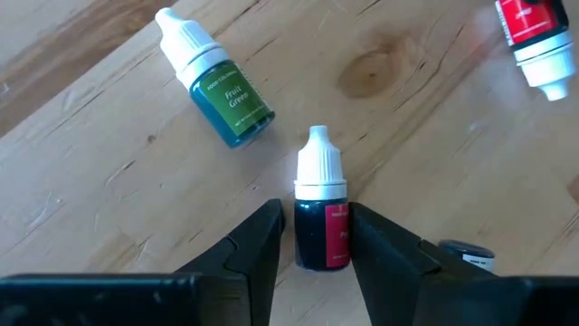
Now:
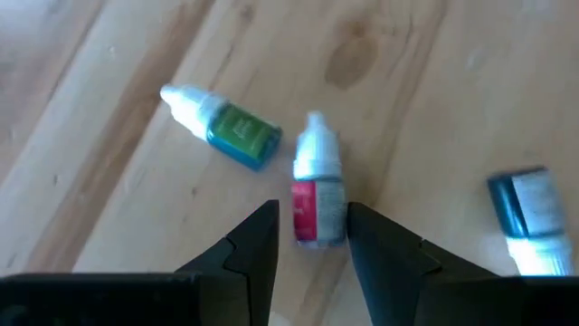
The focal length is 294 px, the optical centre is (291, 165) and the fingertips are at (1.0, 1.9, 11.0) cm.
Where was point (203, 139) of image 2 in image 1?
[185, 85]
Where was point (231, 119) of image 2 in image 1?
[228, 82]
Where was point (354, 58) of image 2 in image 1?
[372, 74]
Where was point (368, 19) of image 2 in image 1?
[402, 40]
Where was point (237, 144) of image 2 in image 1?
[224, 112]
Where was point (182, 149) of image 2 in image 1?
[154, 86]
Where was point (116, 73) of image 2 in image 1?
out of view
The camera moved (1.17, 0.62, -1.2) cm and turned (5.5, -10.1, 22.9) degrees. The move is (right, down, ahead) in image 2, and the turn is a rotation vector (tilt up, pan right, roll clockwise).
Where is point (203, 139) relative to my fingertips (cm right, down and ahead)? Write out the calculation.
Match in image 1: (185, 85)
Lens distortion: small
Corrected for the turn = (185, 85) rotated by (-5.5, 10.1, -22.9) degrees = (225, 152)
Shift in x = 225 - 203 = 22 px
Pixels from centre = 225 - 291 = -66 px
Depth = (focal length * move right - pixels from centre * move ahead) / shift = (294 * 1.17 - (-66) * (-1.2)) / 22 = (343.98 - 79.2) / 22 = 264.78 / 22 = 12.0 cm
Right of the camera = (x - centre x) * depth / focal length = (203 - 291) * 12.0 / 294 = -3.6 cm
Down from the camera = (y - centre y) * depth / focal length = (139 - 165) * 12.0 / 294 = -1.1 cm
From the fingertips = (right, down, depth) - fingertips = (-3.6, -1.1, 12.0) - (1.0, 1.9, 11.0) = (-4.6, -3.0, 1.0) cm
Between the fingers? no
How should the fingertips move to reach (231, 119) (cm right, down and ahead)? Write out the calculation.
Match in image 1: (228, 82)
Lens distortion: small
Corrected for the turn = (228, 82) rotated by (-5.5, 10.1, -22.9) degrees = (260, 132)
Shift in x = 260 - 231 = 29 px
Pixels from centre = 260 - 291 = -31 px
Depth = (focal length * move right - pixels from centre * move ahead) / shift = (294 * 1.17 - (-31) * (-1.2)) / 29 = (343.98 - 37.2) / 29 = 306.78 / 29 = 10.6 cm
Right of the camera = (x - centre x) * depth / focal length = (231 - 291) * 10.6 / 294 = -2.2 cm
Down from the camera = (y - centre y) * depth / focal length = (119 - 165) * 10.6 / 294 = -1.7 cm
From the fingertips = (right, down, depth) - fingertips = (-2.2, -1.7, 10.6) - (1.0, 1.9, 11.0) = (-3.2, -3.6, -0.4) cm
Between the fingers? no
